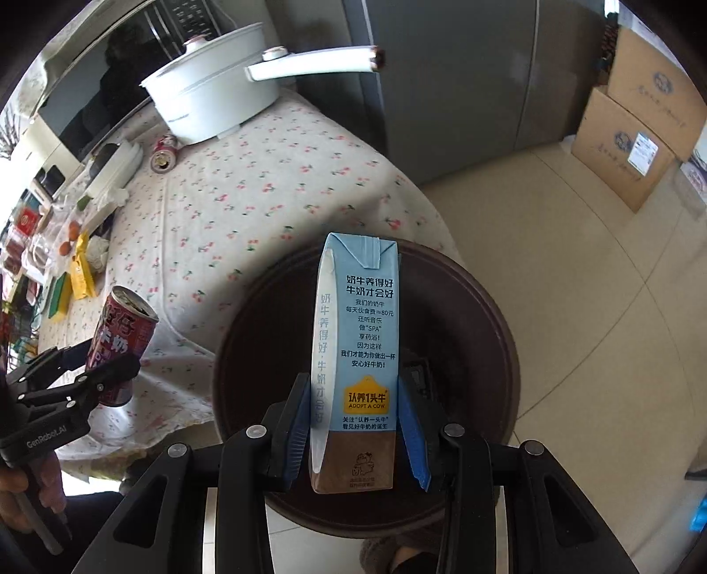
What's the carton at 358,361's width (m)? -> 0.037
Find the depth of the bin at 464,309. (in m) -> 0.231
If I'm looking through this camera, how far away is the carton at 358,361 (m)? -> 0.111
